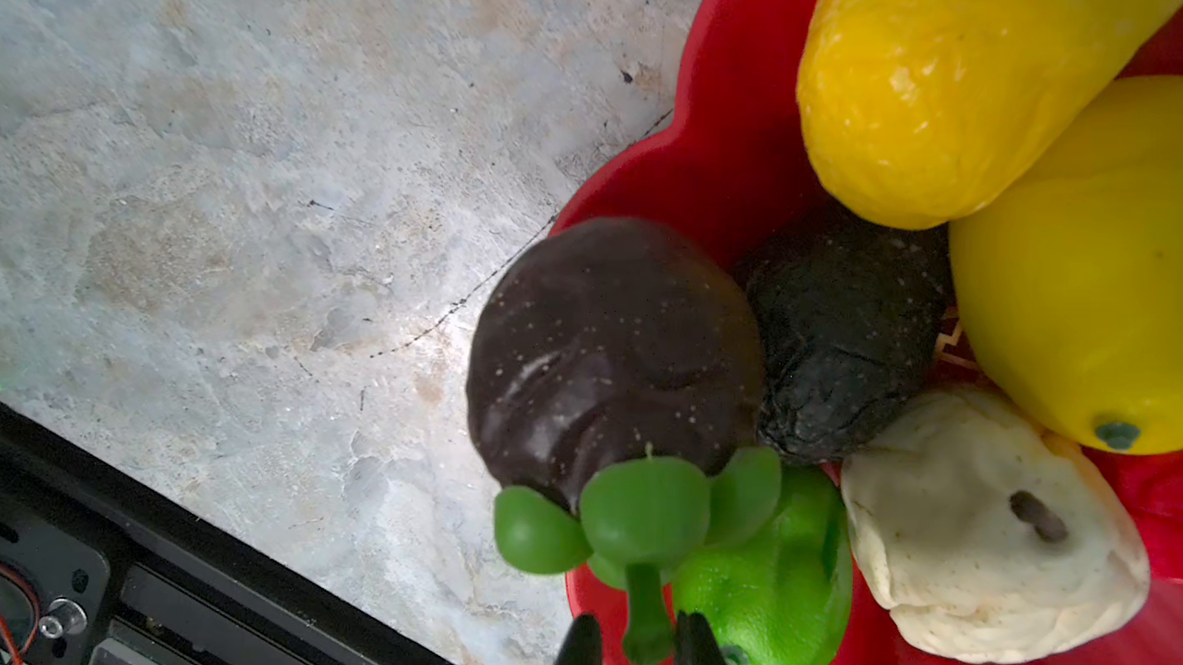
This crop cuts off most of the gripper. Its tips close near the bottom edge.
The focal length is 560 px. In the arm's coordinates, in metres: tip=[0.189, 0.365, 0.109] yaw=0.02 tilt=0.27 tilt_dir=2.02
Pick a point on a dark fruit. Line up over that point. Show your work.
Dark fruit: pixel (610, 343)
Going straight down, the gripper lands at: (663, 411)
Offset right in the image ≈ -0.003 m
Offset up in the image ≈ 0.047 m
Image right, in the arm's axes = (cos(yaw), sin(yaw)) = (cos(0.02), sin(0.02)) = (1.000, 0.020)
Image up, in the arm's axes = (-sin(yaw), cos(yaw)) = (-0.020, 1.000)
Move = offset right * image right + offset up * image up = -0.003 * (1.000, 0.020) + 0.047 * (-0.020, 1.000) = (-0.004, 0.047) m
Target = tip + move = (0.189, 0.365) + (-0.004, 0.047) = (0.185, 0.412) m
Distance to move = sqrt((-0.004)^2 + 0.047^2) = 0.047 m
Lined up before moving (within 0.02 m)? 0.047 >= 0.02, so no
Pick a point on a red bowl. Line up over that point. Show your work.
Red bowl: pixel (738, 92)
Going straight down, the gripper lands at: (663, 411)
Offset right in the image ≈ 0.020 m
Offset up in the image ≈ 0.091 m
Image right, in the arm's axes = (cos(yaw), sin(yaw)) = (cos(0.02), sin(0.02)) = (1.000, 0.020)
Image up, in the arm's axes = (-sin(yaw), cos(yaw)) = (-0.020, 1.000)
Move = offset right * image right + offset up * image up = 0.020 * (1.000, 0.020) + 0.091 * (-0.020, 1.000) = (0.018, 0.091) m
Target = tip + move = (0.189, 0.365) + (0.018, 0.091) = (0.207, 0.456) m
Distance to move = sqrt(0.018^2 + 0.091^2) = 0.093 m
Lined up before moving (within 0.02 m)? 0.093 >= 0.02, so no
